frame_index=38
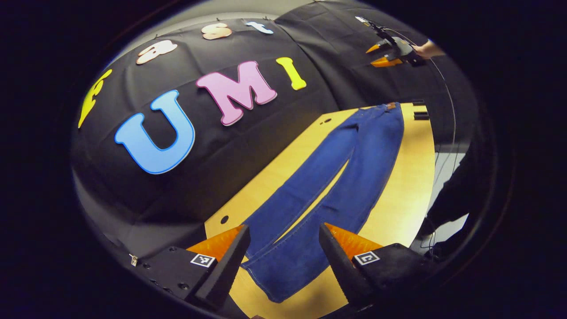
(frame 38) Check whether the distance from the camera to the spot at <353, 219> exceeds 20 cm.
Yes
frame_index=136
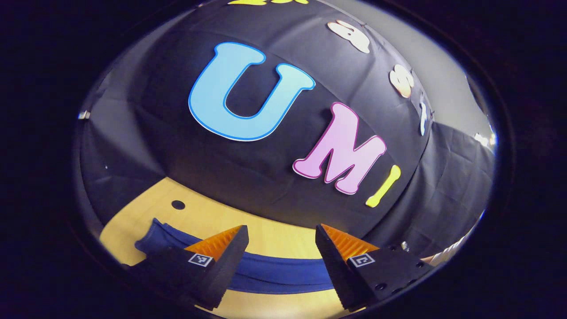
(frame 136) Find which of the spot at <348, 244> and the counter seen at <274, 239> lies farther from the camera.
The counter seen at <274, 239>
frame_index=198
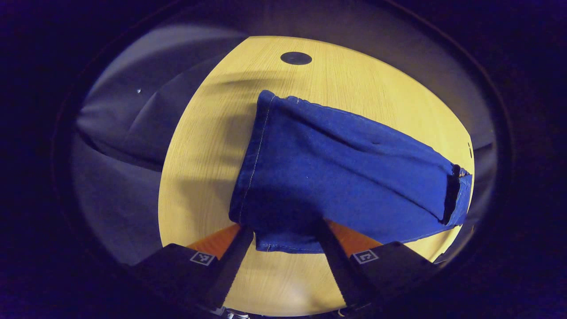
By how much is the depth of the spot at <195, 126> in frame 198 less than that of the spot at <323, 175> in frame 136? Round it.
32 cm
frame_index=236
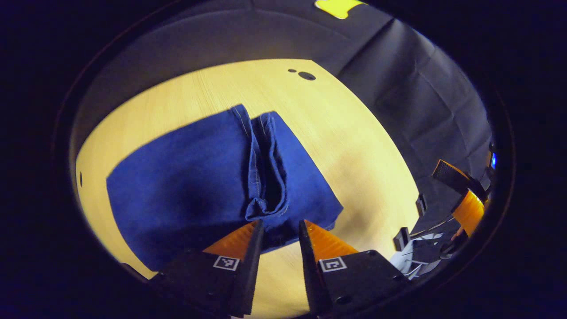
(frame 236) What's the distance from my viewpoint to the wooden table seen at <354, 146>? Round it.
26 cm
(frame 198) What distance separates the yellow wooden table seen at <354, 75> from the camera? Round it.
18 cm
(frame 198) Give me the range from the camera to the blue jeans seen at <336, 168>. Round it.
15 cm
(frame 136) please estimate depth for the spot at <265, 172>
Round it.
46 cm
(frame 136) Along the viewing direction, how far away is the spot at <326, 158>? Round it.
46 cm
